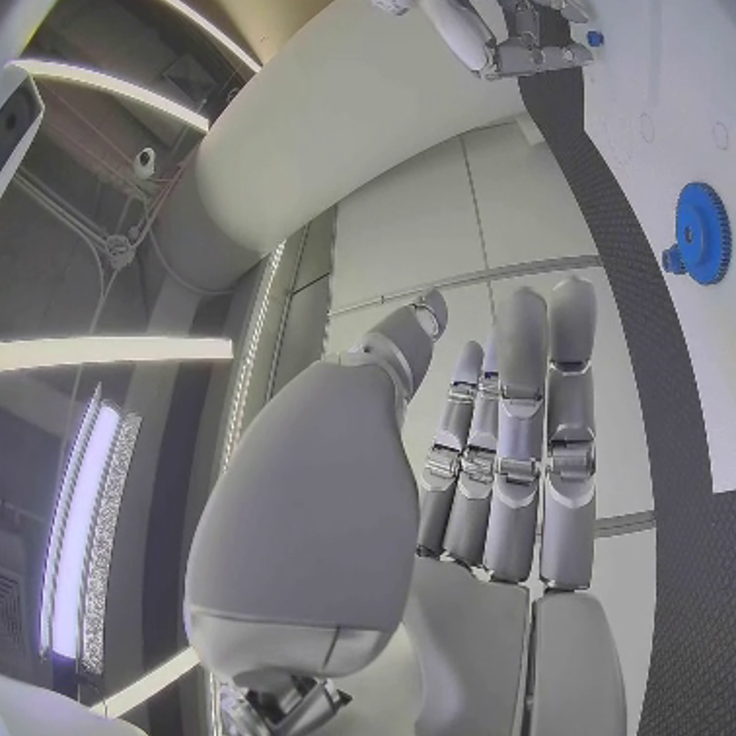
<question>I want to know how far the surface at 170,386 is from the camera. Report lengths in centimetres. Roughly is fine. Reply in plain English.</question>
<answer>Relative to the camera, the surface at 170,386 sits at a depth of 155 cm.</answer>
